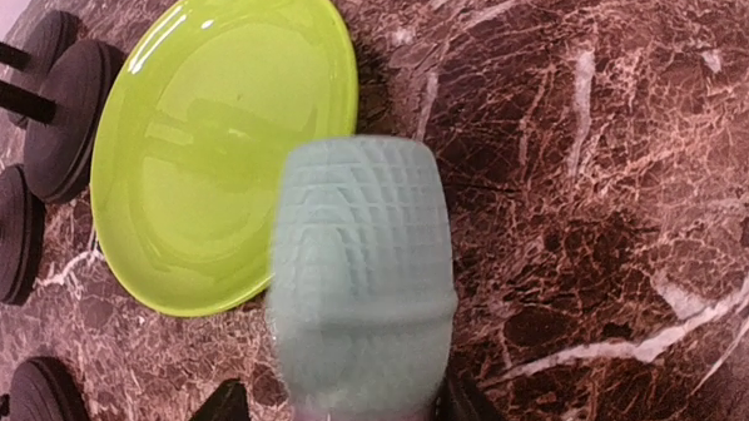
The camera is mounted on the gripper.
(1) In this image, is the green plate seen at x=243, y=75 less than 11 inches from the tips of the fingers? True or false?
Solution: True.
